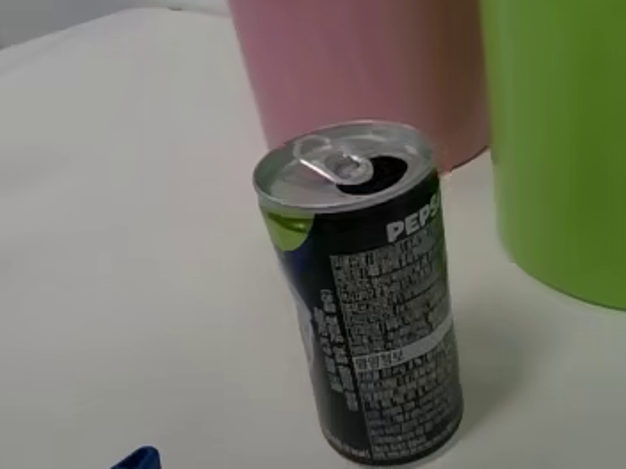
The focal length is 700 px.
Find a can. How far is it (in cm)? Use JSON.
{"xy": [360, 235], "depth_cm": 18.1}
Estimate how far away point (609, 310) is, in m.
0.291
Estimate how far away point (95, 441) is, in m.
0.262
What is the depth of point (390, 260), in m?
0.188
